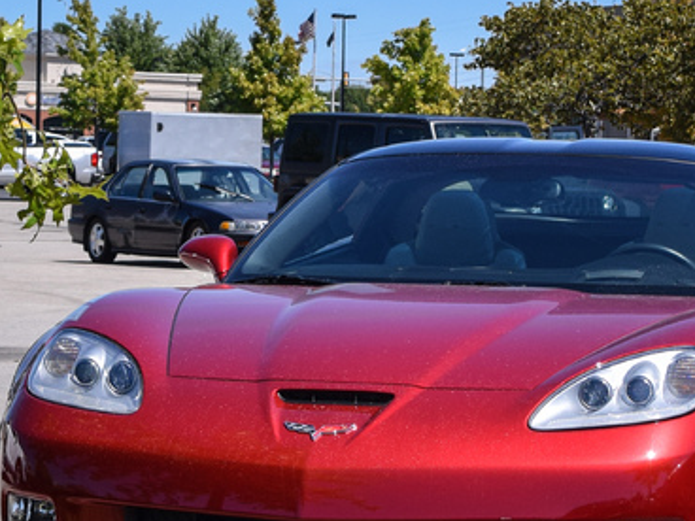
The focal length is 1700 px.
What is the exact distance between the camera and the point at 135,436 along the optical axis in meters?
4.21

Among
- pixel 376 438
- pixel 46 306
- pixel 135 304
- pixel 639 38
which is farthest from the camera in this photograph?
pixel 639 38

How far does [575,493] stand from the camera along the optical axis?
13.0 feet

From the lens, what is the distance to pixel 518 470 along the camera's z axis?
397 cm

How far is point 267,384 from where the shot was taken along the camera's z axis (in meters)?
4.27

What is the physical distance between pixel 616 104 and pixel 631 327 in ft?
146

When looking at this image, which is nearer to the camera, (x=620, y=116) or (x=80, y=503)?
(x=80, y=503)

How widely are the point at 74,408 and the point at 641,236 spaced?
202 centimetres

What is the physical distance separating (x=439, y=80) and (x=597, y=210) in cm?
6871

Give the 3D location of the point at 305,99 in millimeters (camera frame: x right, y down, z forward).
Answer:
(-1802, -6864, 72812)

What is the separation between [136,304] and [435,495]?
1280mm

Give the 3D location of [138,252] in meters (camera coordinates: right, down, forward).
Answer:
(-2.87, -0.11, 23.54)

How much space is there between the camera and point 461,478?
3.97m

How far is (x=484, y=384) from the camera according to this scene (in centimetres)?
421

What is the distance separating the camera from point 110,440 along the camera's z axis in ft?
13.9

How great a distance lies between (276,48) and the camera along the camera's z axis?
72.4 metres

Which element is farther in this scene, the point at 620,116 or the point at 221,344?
the point at 620,116

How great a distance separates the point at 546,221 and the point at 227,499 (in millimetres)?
1945

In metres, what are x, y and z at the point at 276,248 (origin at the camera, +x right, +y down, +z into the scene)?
(-0.24, -0.04, 5.69)

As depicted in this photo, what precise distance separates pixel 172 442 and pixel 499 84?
46722 millimetres

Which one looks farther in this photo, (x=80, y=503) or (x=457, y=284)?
(x=457, y=284)

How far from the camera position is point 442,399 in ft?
13.6

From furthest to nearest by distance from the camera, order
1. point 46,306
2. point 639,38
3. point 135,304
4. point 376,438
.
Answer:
point 639,38 → point 46,306 → point 135,304 → point 376,438
